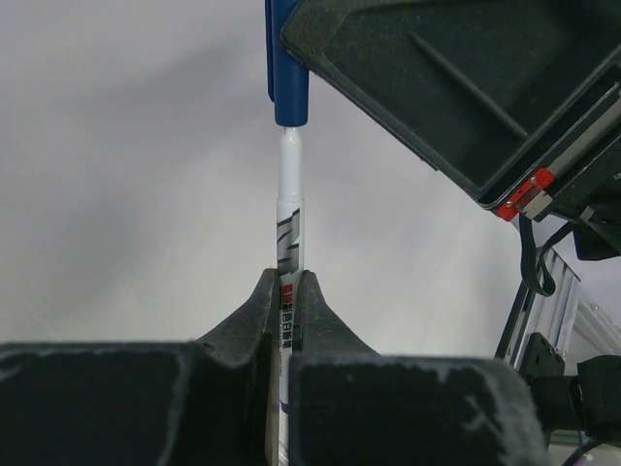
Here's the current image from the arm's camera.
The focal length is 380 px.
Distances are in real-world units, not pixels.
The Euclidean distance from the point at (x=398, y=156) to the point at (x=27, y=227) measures 44.8 cm.
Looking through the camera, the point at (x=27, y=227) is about 29.2 cm away.
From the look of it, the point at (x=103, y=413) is 3.1 cm from the camera.
